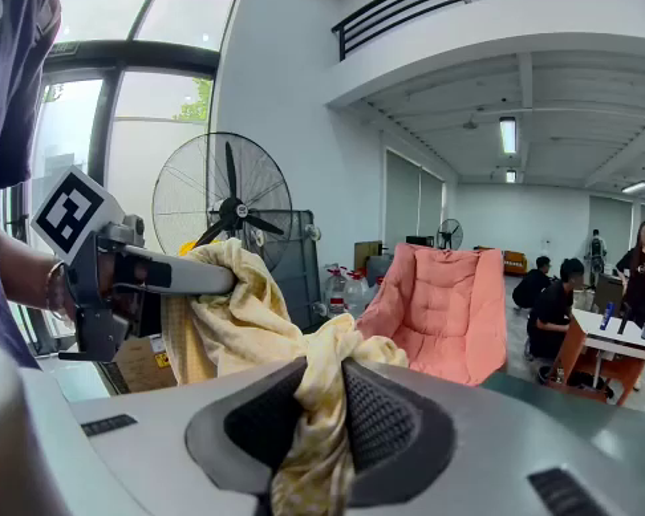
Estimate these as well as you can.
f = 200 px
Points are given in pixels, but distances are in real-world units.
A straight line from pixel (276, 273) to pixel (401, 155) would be 316 cm long.
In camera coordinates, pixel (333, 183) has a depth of 226 cm.
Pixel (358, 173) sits 253 cm from the camera.
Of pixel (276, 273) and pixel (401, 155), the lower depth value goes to pixel (276, 273).
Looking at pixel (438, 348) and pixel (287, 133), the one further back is pixel (287, 133).
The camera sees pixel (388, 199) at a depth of 319 cm.
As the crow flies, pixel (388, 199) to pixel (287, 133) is 205 cm.
